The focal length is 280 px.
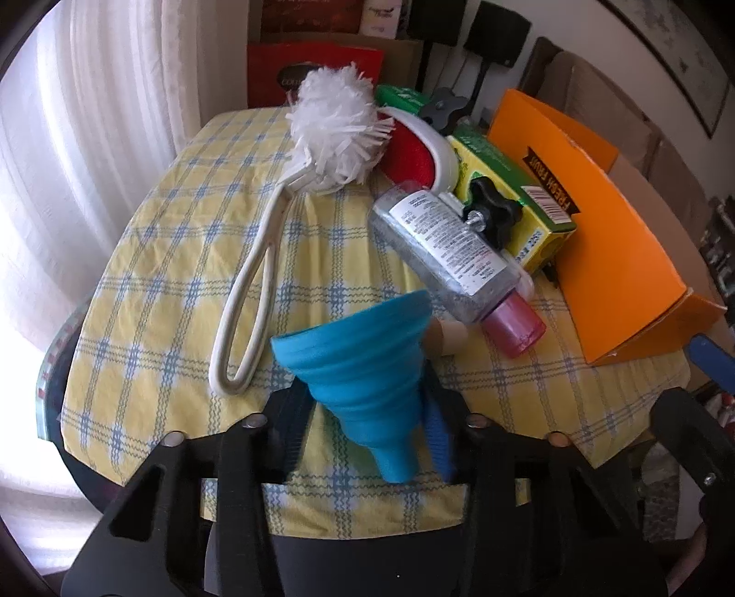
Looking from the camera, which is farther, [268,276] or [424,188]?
[424,188]

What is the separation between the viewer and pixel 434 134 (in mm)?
164

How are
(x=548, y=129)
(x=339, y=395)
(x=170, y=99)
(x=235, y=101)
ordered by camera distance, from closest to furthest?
(x=339, y=395) → (x=548, y=129) → (x=170, y=99) → (x=235, y=101)

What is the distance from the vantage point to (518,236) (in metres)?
0.151

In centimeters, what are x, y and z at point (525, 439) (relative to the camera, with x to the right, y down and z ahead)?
(4.9, 4.4, 6.8)

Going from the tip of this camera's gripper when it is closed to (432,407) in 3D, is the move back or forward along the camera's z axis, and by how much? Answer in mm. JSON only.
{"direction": "back", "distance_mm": 44}

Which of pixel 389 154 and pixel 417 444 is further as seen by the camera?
pixel 389 154

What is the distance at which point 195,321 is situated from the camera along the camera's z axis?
0.130m

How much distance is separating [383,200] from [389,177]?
0.160 ft

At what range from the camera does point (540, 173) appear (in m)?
0.186

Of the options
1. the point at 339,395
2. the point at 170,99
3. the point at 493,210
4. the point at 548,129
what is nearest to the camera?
the point at 339,395

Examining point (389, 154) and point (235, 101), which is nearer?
point (389, 154)

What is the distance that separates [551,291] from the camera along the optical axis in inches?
6.94

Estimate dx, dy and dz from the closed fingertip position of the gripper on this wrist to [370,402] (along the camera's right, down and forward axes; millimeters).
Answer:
(2, -2, -46)

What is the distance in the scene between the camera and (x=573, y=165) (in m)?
0.146

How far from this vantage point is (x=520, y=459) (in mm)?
62

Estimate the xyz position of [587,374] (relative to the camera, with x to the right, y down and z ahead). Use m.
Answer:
(0.149, 0.052, 0.141)

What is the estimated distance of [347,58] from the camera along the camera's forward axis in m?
0.416

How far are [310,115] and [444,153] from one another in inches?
3.45

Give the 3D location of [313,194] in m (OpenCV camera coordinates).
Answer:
(-0.036, -0.073, 0.191)

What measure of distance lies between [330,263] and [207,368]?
88mm

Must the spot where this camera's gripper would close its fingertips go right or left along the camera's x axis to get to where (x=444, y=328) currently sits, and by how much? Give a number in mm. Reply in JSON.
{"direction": "right", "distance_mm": 39}

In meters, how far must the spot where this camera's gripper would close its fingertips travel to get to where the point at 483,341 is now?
0.068

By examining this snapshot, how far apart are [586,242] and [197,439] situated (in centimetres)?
23.6

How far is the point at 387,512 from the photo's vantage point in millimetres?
95

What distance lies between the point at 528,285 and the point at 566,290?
6.3cm

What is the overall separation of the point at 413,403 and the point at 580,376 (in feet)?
0.439
